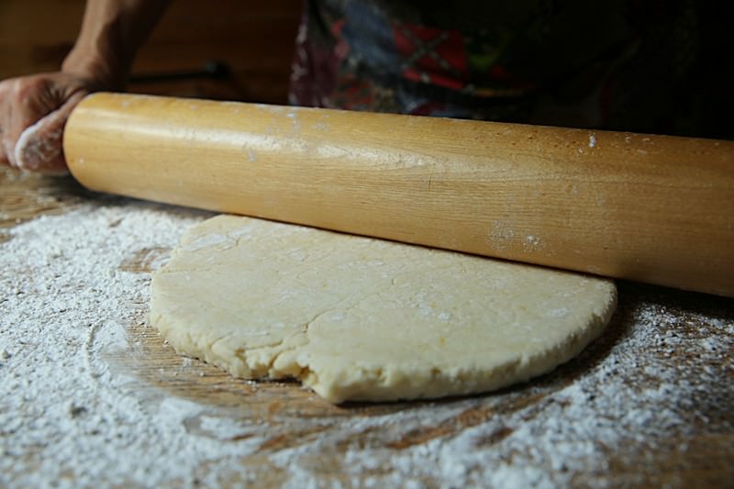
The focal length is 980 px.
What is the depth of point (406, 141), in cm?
51.7
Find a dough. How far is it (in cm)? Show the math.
Location: (370, 311)
Opposite edges: (153, 293), (601, 329)
Span in pixels = sqrt((601 - 153)^2 + (329 - 293)^2) = 449 px
True span: about 21.5 cm
Depth = focal length * true span / span in pixels = 980 * 21.5 / 449 = 46.9 cm
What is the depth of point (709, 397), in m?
0.438
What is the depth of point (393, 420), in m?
0.433
